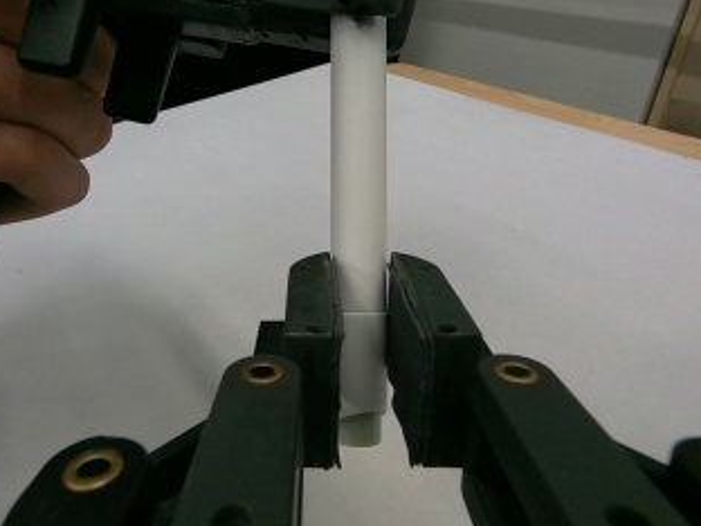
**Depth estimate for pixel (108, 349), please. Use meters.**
0.236 m

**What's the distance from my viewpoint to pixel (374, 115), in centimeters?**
9.8 cm

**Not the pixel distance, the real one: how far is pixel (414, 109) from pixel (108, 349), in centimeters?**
36.6 cm

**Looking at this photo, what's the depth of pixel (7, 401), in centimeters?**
21.1 cm

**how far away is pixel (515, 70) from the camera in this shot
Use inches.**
58.0 in

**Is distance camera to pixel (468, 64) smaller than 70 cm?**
No

